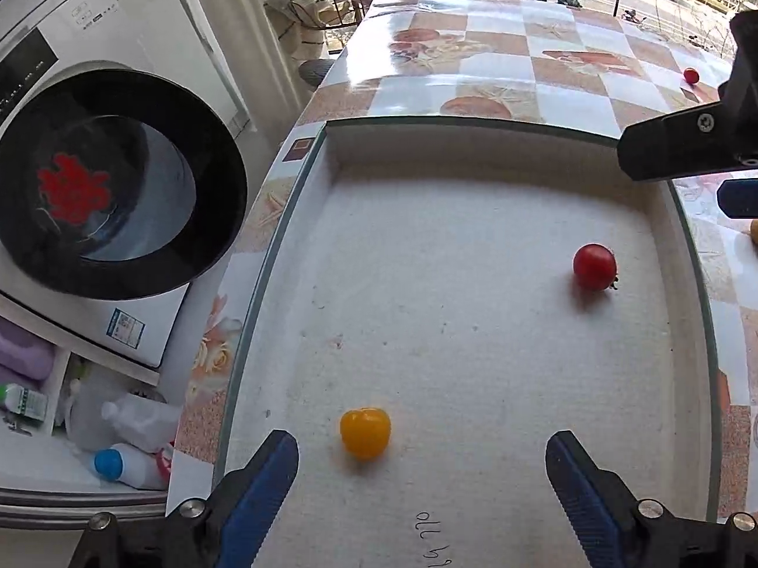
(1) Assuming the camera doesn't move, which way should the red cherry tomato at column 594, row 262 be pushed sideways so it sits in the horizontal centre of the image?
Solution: Left.
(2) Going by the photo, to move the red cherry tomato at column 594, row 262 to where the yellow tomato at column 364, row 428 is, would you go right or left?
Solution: Left.
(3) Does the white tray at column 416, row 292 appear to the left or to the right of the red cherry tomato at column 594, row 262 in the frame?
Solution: Left.
